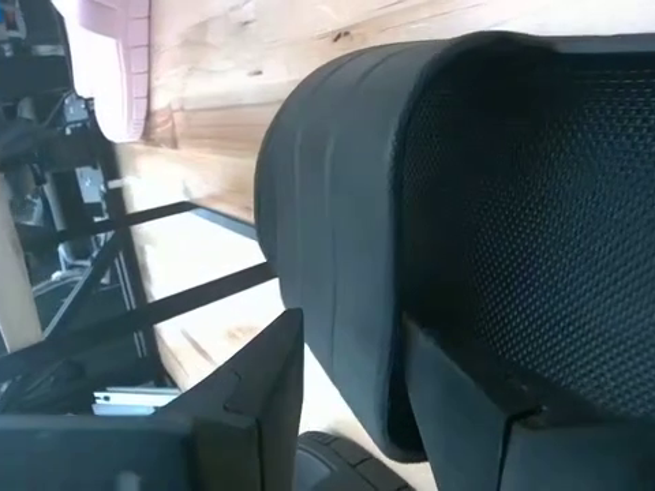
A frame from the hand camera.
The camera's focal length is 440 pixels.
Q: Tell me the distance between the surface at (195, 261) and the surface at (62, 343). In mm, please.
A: 256 mm.
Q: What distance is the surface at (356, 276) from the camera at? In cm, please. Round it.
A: 11 cm.
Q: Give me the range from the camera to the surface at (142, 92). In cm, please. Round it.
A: 41 cm.
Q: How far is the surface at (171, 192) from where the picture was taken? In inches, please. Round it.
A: 17 in.
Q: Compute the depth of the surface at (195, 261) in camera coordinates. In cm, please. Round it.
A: 43 cm.
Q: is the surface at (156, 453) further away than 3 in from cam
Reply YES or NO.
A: NO.
